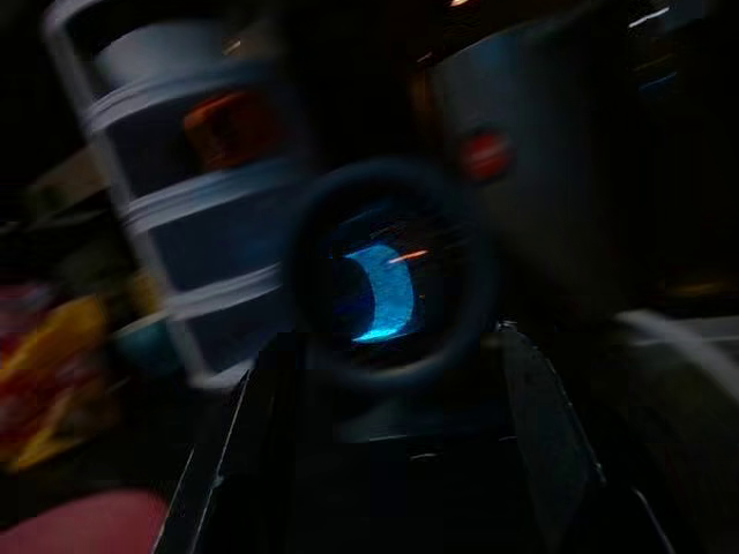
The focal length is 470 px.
The spot at x=252, y=440 has a depth from the camera of 7.0 cm.
The spot at x=529, y=30 sits deeper in the scene than the spot at x=547, y=379, by 28.0 cm.
Straight-line distance, the spot at x=241, y=157 to the spot at x=547, y=379: 46.1 cm.
The camera is separated from the spot at x=169, y=515 by 6.1 cm.
The 3D distance between the spot at x=252, y=440 and the spot at x=103, y=94 comes to 50.8 cm.
The camera depth at the spot at x=241, y=157 is 49.2 cm.
